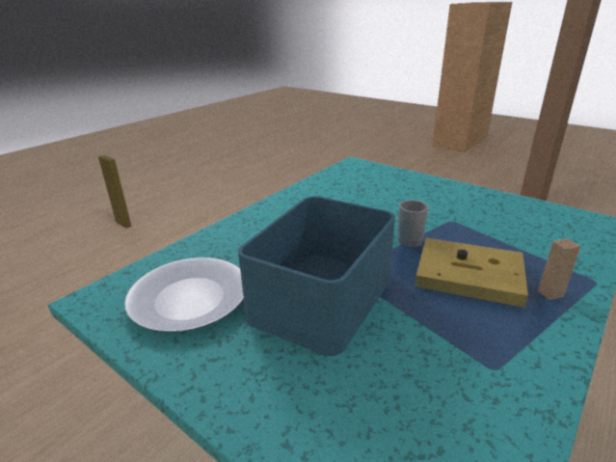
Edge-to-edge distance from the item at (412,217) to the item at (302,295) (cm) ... 12.1
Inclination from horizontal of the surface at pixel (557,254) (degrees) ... 90
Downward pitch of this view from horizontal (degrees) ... 29
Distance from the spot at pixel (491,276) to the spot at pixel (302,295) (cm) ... 39.3
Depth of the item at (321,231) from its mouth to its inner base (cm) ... 13.7
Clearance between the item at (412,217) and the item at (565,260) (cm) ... 25.0
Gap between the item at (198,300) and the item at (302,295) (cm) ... 1.5
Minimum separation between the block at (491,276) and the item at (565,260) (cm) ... 2.6
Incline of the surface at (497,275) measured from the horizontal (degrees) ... 0
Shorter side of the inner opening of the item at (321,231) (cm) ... 17.9
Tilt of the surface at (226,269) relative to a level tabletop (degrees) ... 23
